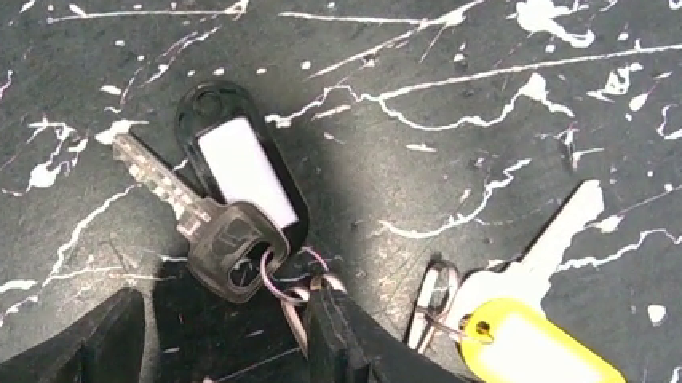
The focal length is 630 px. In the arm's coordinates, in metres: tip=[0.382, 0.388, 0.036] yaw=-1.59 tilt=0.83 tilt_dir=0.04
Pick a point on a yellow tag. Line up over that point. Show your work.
Yellow tag: pixel (518, 353)
Where the gripper would land: (228, 291)
Gap right in the image: about 0.073 m
Gap up in the image: about -0.016 m
Image right, in the arm's axes = (cos(yaw), sin(yaw)) = (cos(-1.59), sin(-1.59)) = (-0.019, -1.000)
Image up, in the arm's axes = (-sin(yaw), cos(yaw)) = (1.000, -0.019)
Move = gap right * image right + gap up * image up = 0.073 * (-0.019, -1.000) + (-0.016) * (1.000, -0.019) = (-0.017, -0.073) m
New position = tip + move = (0.382, 0.388) + (-0.017, -0.073) = (0.365, 0.315) m
Length of the move = sqrt((-0.017)^2 + (-0.073)^2) = 0.075 m
Already lined up (within 0.02 m)? 0.075 >= 0.02, so no
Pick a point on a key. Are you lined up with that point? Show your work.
Key: pixel (227, 236)
Where the gripper would land: (228, 291)
Gap right in the image: about 0.000 m
Gap up in the image: about 0.014 m
Image right, in the arm's axes = (cos(yaw), sin(yaw)) = (cos(-1.59), sin(-1.59)) = (-0.019, -1.000)
Image up, in the arm's axes = (-sin(yaw), cos(yaw)) = (1.000, -0.019)
Move = gap right * image right + gap up * image up = 0.000 * (-0.019, -1.000) + 0.014 * (1.000, -0.019) = (0.014, 0.000) m
New position = tip + move = (0.382, 0.388) + (0.014, 0.000) = (0.396, 0.388) m
Length of the move = sqrt(0.014^2 + 0.000^2) = 0.014 m
Lined up (within 0.02 m)? 0.014 < 0.02, so yes
